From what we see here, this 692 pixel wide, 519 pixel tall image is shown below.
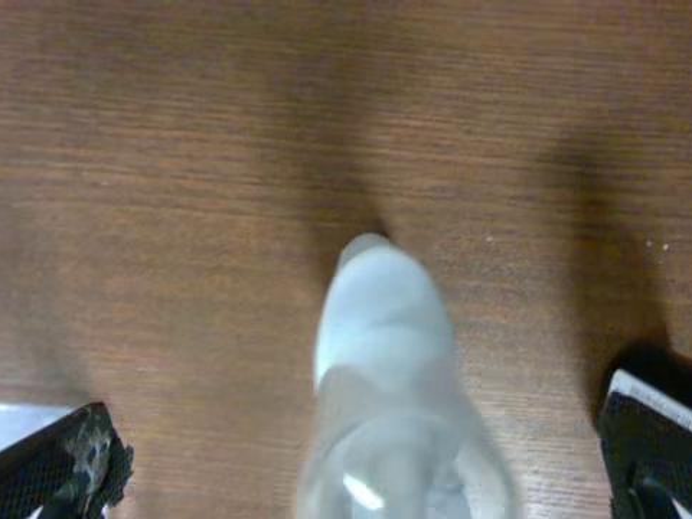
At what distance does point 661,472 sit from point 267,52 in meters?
0.18

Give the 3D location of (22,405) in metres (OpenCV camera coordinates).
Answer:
(-0.146, 0.066, 0.207)

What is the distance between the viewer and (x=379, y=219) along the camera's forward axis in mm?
196

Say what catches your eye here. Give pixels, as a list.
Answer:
- white bottle (385, 359)

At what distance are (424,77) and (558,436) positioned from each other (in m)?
0.16

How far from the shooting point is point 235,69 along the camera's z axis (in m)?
0.19

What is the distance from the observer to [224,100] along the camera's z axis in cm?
19.2

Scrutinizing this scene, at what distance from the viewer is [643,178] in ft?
0.63

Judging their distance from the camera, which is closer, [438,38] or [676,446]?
[676,446]

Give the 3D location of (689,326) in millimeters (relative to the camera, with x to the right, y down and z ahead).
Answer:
(145, 28, 197)

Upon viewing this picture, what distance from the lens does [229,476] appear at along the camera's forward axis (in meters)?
0.21

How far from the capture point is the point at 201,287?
20.0 cm

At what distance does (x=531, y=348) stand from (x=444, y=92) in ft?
0.37

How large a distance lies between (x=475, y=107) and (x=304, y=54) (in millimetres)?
73

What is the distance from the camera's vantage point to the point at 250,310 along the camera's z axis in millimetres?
200

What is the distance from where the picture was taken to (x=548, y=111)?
0.624 ft
